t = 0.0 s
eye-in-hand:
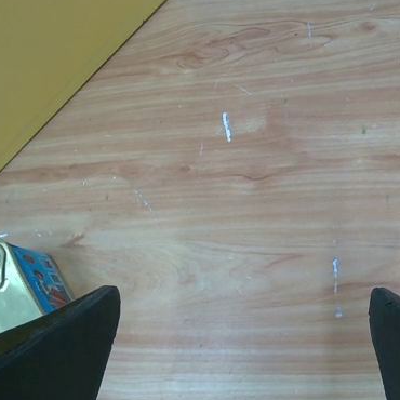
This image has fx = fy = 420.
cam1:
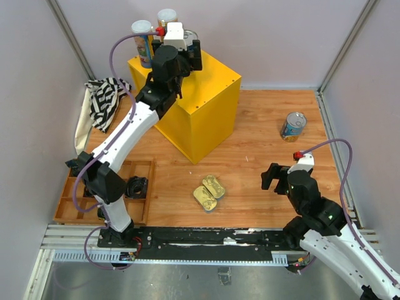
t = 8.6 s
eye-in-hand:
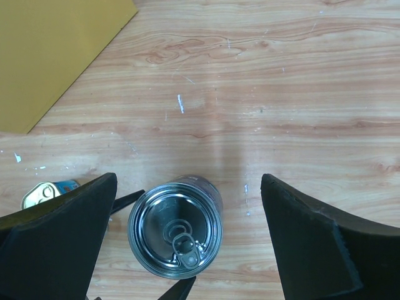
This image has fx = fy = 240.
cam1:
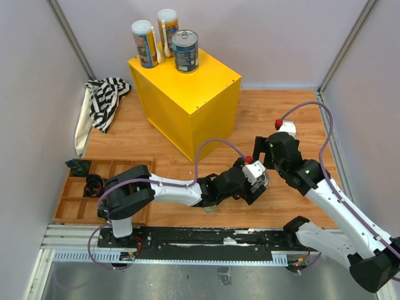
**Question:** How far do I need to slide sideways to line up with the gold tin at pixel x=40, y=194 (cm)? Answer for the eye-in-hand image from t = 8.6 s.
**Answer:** 18.6 left

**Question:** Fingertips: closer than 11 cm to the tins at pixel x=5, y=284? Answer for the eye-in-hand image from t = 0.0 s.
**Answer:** no

